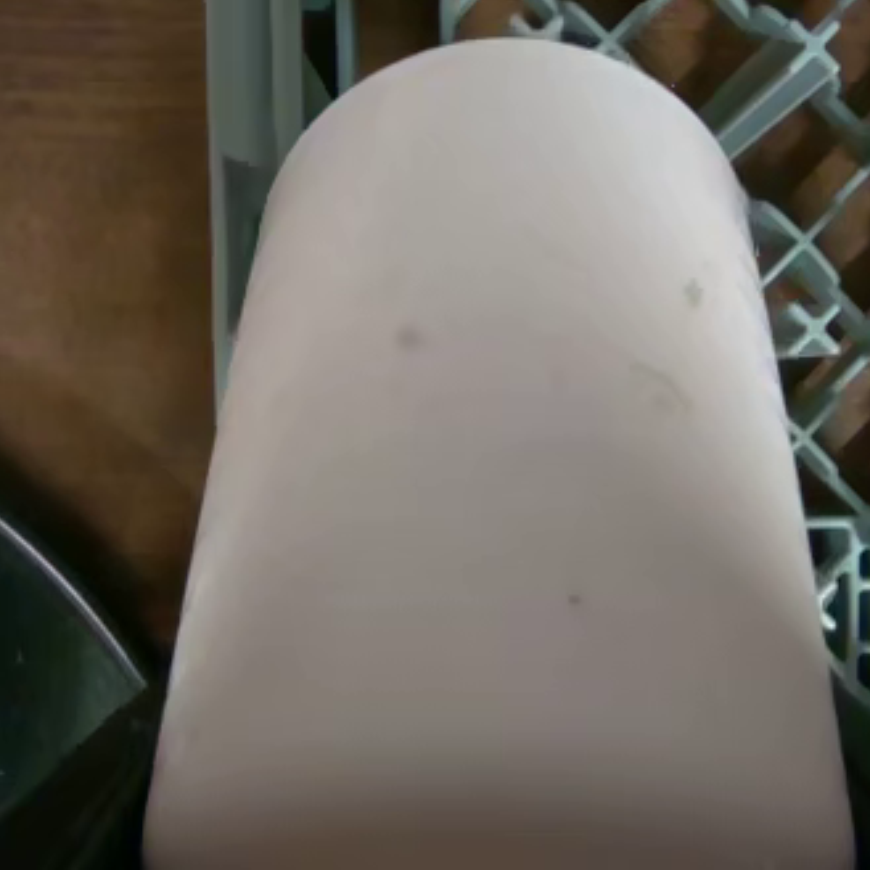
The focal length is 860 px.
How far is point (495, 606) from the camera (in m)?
0.069
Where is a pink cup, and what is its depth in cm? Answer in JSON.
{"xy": [503, 448], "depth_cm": 7.6}
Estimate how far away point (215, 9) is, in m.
0.151
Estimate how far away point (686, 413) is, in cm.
8.3
